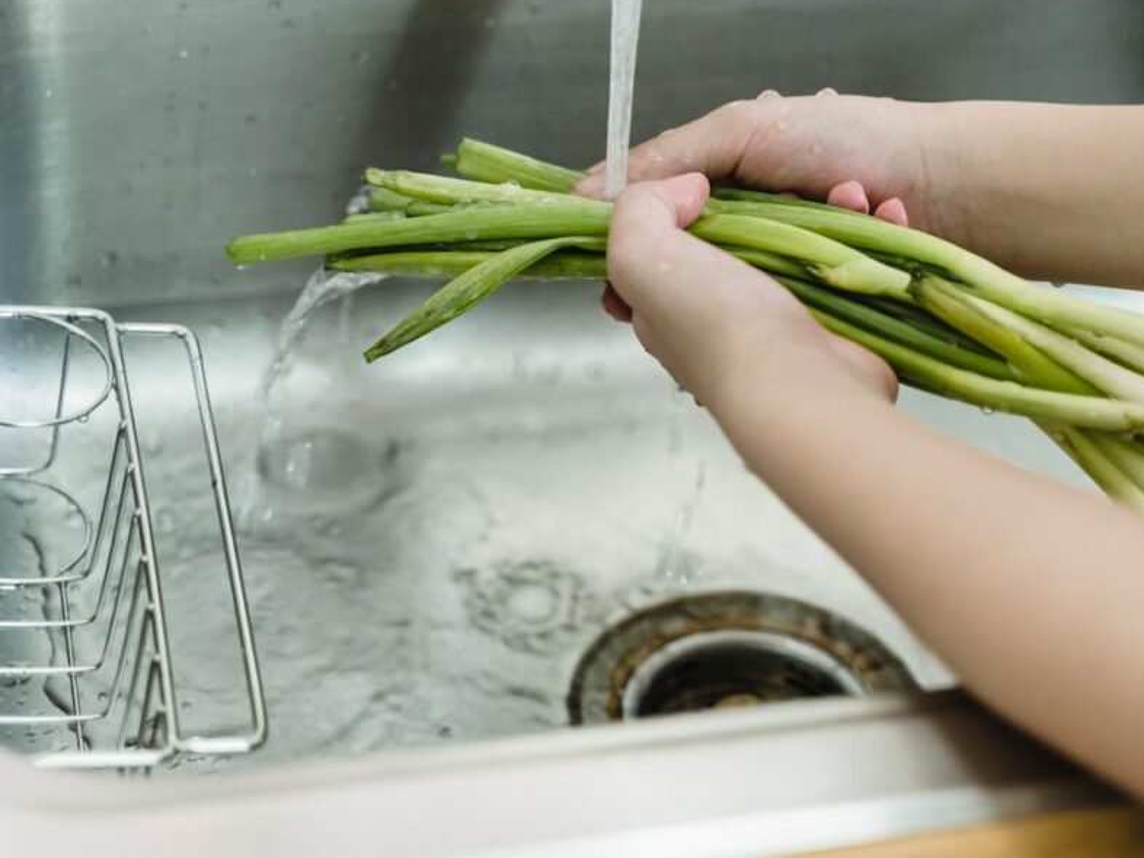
Depth of the bunch of green onion from the viewer? A rough figure will do. Reply in plain English. -> It's roughly 74 centimeters from the lens.
please estimate depth for the drain strainer
A rough figure will do. Reply in plain English. -> Roughly 89 centimeters.
Relative to the camera, is the surface at (938, 484) nearer than the green stalk at (933, 252)? Write 1 for yes and 0 for no. -> 1
Could you estimate how far the surface at (66, 265) is from the camera? A rough figure will do. Reply in plain English. -> I'd say 90 centimeters.
Looking at this photo, what's the depth of the surface at (558, 487)? A rough figure will do. Reply in plain English. -> The camera is 94 centimeters from the surface at (558, 487).
Tell me the distance between the camera and the surface at (57, 383). A rough figure will do. Reply in plain English. -> 90 centimeters, roughly.
